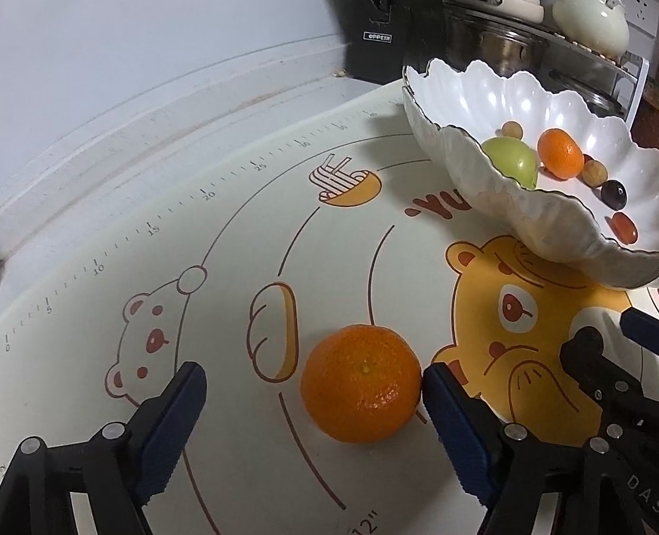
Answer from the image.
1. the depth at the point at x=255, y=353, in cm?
14.7
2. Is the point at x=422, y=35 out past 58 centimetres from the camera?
No.
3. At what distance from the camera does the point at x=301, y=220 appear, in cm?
20.7
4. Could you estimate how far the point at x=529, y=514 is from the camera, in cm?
4.1
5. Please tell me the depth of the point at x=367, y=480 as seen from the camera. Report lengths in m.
0.108
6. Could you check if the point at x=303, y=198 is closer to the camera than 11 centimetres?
No.
